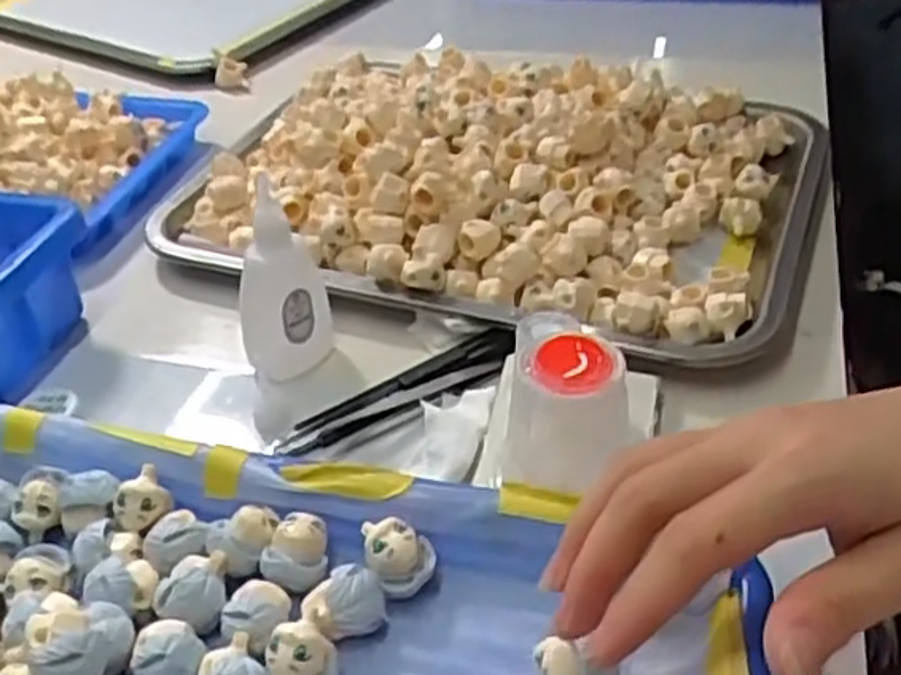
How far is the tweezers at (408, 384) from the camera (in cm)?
43.9
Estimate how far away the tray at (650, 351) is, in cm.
55.8
